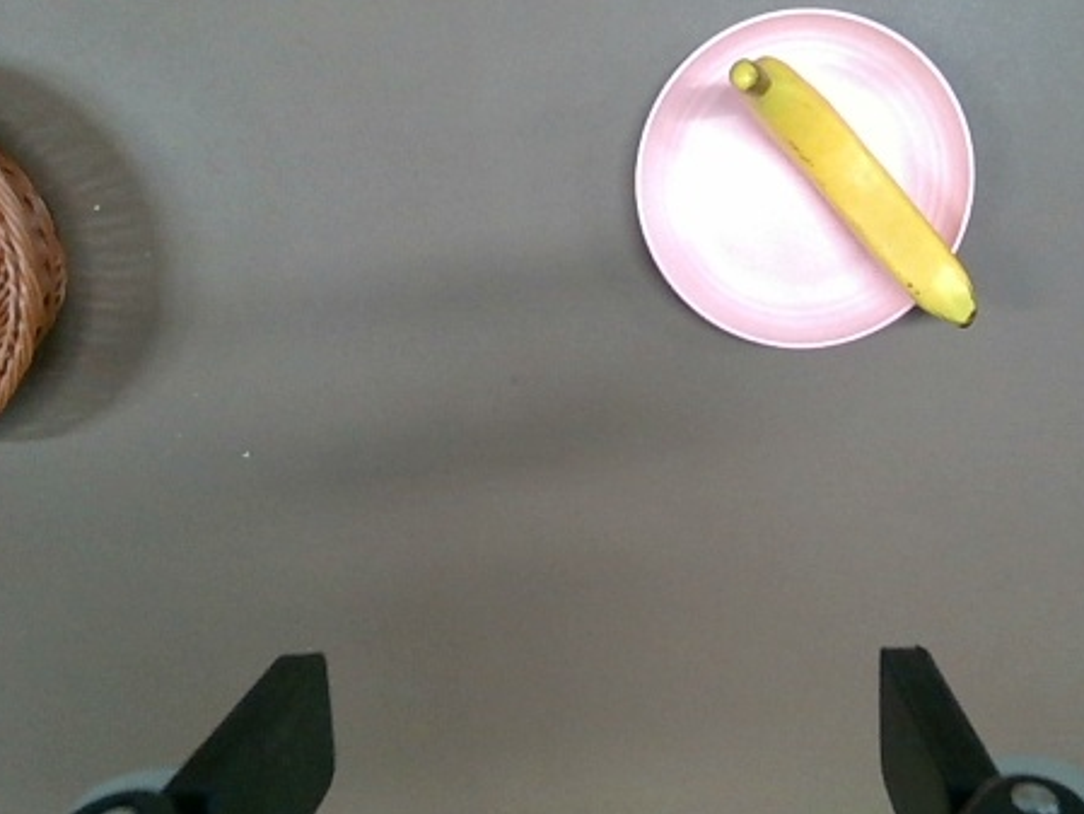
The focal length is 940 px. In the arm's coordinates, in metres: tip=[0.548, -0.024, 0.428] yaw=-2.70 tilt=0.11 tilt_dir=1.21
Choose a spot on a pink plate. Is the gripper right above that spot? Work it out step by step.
Pink plate: pixel (744, 237)
Where the gripper would land: (694, 295)
Offset right in the image: about 0.030 m
Offset up in the image: about 0.033 m
Image right, in the arm's axes = (cos(yaw), sin(yaw)) = (cos(-2.70), sin(-2.70)) = (-0.904, -0.427)
Image up, in the arm's axes = (-sin(yaw), cos(yaw)) = (0.427, -0.904)
Move = offset right * image right + offset up * image up = 0.030 * (-0.904, -0.427) + 0.033 * (0.427, -0.904) = (-0.013, -0.043) m
Goal = tip + move = (0.548, -0.024) + (-0.013, -0.043) = (0.535, -0.067) m
Distance to move = sqrt((-0.013)^2 + (-0.043)^2) = 0.045 m
Lined up (within 0.02 m)? 0.045 >= 0.02, so no
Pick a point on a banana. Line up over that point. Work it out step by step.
Banana: pixel (793, 109)
Where the gripper would land: (694, 295)
Offset right in the image: about 0.055 m
Offset up in the image: about 0.108 m
Image right, in the arm's axes = (cos(yaw), sin(yaw)) = (cos(-2.70), sin(-2.70)) = (-0.904, -0.427)
Image up, in the arm's axes = (-sin(yaw), cos(yaw)) = (0.427, -0.904)
Move = offset right * image right + offset up * image up = 0.055 * (-0.904, -0.427) + 0.108 * (0.427, -0.904) = (-0.004, -0.121) m
Goal = tip + move = (0.548, -0.024) + (-0.004, -0.121) = (0.544, -0.145) m
Distance to move = sqrt((-0.004)^2 + (-0.121)^2) = 0.121 m
Lined up before the move (within 0.02 m)? 0.121 >= 0.02, so no
